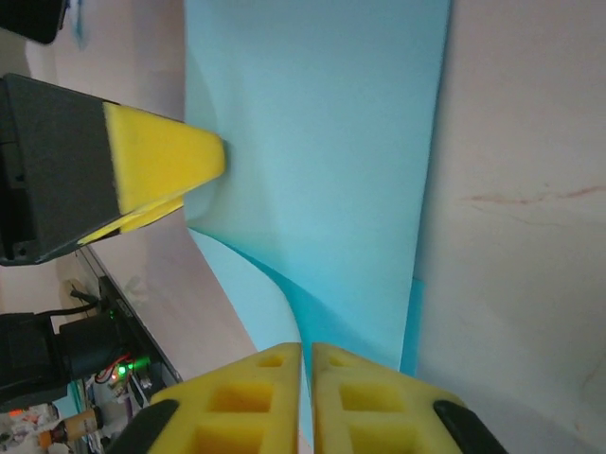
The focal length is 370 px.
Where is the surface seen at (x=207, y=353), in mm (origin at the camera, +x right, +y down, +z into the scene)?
(-66, 90, 264)

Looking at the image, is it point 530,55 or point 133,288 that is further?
point 133,288

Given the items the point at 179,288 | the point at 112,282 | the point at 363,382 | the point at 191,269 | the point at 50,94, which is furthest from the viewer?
the point at 112,282

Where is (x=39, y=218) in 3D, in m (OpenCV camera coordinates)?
(-0.086, -0.003, 0.120)

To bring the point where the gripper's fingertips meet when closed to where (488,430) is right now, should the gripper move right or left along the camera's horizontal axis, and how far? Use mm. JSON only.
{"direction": "right", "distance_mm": 27}

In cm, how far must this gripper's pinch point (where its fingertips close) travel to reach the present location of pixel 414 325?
4.4

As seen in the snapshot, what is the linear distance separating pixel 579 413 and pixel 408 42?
0.344 feet

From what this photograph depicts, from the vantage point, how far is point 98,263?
0.525m

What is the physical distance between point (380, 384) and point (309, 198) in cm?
8.8

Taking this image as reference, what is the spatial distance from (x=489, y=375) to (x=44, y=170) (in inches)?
5.85

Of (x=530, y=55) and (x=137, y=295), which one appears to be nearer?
(x=530, y=55)

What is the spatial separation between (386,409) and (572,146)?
69 mm

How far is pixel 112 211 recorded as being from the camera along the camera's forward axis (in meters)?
0.120

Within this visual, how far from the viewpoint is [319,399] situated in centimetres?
6.5

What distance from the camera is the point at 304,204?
15.1 cm

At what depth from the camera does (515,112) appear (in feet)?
0.288

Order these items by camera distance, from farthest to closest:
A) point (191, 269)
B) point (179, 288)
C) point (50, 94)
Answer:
point (179, 288) > point (191, 269) > point (50, 94)

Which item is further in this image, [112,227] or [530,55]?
[112,227]

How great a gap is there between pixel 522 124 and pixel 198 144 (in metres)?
0.099

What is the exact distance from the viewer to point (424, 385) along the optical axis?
6.9 cm

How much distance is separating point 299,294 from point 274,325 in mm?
32

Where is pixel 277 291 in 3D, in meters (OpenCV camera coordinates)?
(-0.011, 0.031, 0.178)

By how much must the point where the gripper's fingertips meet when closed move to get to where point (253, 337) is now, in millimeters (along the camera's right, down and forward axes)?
(-28, 27, 111)

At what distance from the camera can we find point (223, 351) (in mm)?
241

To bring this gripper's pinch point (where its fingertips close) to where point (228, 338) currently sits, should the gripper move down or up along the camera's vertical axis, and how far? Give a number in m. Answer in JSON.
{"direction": "down", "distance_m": 0.036}

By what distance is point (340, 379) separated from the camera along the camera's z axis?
7.1 cm

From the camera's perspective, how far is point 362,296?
0.443 ft
